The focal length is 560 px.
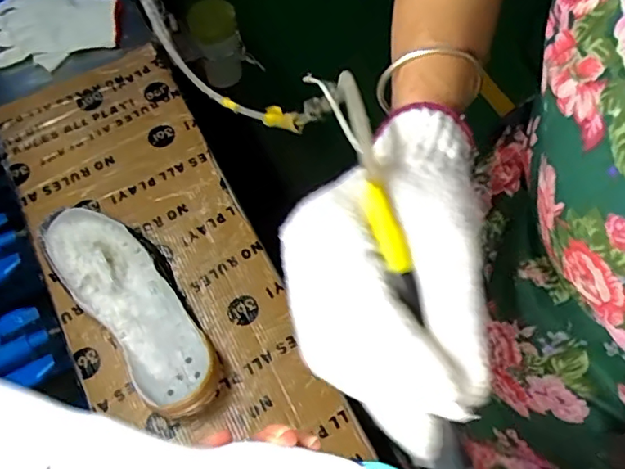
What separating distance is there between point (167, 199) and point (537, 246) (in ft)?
1.497

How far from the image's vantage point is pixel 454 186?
246 millimetres

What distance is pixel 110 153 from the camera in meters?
0.707

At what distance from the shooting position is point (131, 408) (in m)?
0.563

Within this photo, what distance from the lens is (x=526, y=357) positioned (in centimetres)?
34.7

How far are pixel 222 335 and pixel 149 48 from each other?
42.9cm

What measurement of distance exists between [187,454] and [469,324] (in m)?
0.122

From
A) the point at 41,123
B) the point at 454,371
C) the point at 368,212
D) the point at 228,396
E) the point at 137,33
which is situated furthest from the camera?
the point at 137,33

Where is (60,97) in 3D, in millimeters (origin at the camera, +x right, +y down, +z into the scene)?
(-340, -184, 748)

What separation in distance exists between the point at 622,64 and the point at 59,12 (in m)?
0.794

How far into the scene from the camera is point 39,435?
0.627ft

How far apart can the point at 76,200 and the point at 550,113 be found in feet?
1.921

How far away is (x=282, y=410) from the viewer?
56.2 cm

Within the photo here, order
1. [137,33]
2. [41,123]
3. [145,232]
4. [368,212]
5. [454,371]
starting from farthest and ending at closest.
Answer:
[137,33] → [41,123] → [145,232] → [368,212] → [454,371]

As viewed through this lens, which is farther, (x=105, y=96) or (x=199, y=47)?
(x=199, y=47)

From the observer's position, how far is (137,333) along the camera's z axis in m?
0.565

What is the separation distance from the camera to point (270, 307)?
61.5 cm

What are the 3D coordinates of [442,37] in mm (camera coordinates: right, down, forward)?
(72, -110, 315)

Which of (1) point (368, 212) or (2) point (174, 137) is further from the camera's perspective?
(2) point (174, 137)

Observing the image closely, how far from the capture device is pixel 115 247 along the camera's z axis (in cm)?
61.8

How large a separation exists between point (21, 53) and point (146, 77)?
191 millimetres

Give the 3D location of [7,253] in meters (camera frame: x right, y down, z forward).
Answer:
(-0.376, 0.023, 0.683)

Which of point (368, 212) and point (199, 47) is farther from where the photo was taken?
point (199, 47)
